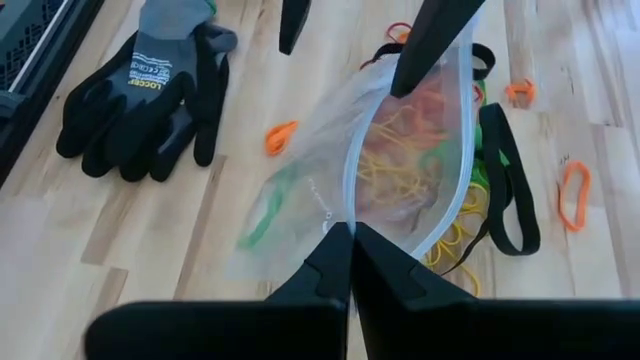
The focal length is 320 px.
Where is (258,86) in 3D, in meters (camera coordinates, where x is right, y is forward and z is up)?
(-0.070, 0.354, 0.105)

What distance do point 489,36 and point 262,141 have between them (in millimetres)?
313

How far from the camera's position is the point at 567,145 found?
0.350 metres

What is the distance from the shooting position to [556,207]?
322 mm

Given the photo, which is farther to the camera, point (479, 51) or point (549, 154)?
point (479, 51)

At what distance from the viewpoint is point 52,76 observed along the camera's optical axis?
33.1 centimetres

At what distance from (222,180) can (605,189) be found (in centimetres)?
39.1

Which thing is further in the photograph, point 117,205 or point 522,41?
point 522,41

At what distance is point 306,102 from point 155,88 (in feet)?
0.509

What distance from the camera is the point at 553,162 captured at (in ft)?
1.118

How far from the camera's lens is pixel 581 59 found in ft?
1.300

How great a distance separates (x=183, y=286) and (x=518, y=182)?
325 mm

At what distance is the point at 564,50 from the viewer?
0.400 metres

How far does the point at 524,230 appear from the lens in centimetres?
30.7

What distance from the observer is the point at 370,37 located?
389 millimetres

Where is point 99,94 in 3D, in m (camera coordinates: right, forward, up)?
(-0.215, 0.310, 0.085)

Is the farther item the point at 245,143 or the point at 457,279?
the point at 245,143

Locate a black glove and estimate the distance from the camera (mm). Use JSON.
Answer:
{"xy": [140, 95], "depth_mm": 322}
